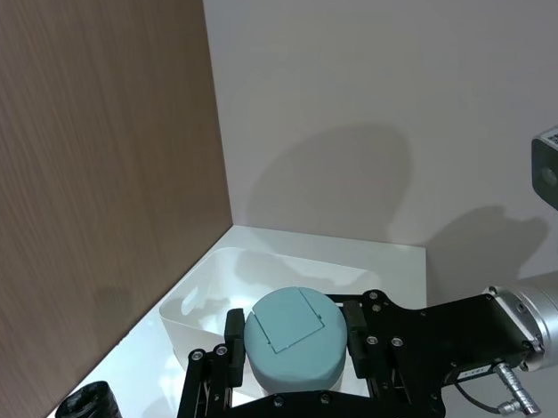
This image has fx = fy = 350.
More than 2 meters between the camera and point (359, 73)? No.
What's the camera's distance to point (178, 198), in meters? 0.729 meters.
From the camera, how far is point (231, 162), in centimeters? 87.9 centimeters.
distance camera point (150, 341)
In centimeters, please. 61.8 centimeters.
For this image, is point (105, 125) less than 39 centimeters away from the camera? No.
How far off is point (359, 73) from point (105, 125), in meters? 0.473 meters.
